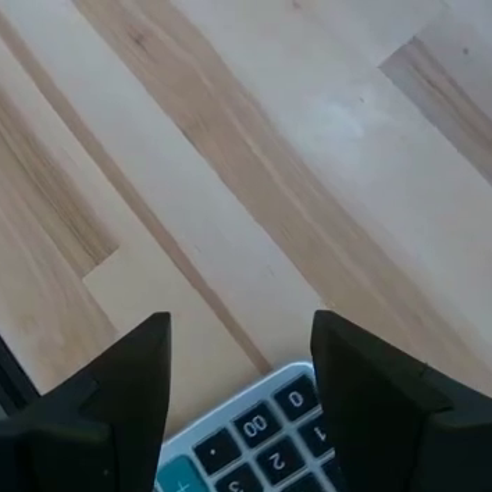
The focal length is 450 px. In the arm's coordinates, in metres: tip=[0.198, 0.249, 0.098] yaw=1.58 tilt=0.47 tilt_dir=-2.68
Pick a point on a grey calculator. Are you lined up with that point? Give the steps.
Grey calculator: pixel (260, 438)
Going straight down, the gripper lands at: (266, 304)
Gap right in the picture ≈ -0.002 m
Gap up in the picture ≈ -0.056 m
Picture right, in the arm's axes = (cos(yaw), sin(yaw)) = (cos(1.58), sin(1.58)) = (-0.009, 1.000)
Picture up, in the arm's axes = (-sin(yaw), cos(yaw)) = (-1.000, -0.009)
Move = gap right × picture right + gap up × picture up = -0.002 × (-0.009, 1.000) + (-0.056) × (-1.000, -0.009) = (0.056, -0.001) m
New position = tip + move = (0.198, 0.249) + (0.056, -0.001) = (0.254, 0.248) m
Length of the move = √(0.056² + (-0.001)²) = 0.056 m
Lined up (within 0.02 m)? 0.056 ≥ 0.02, so no
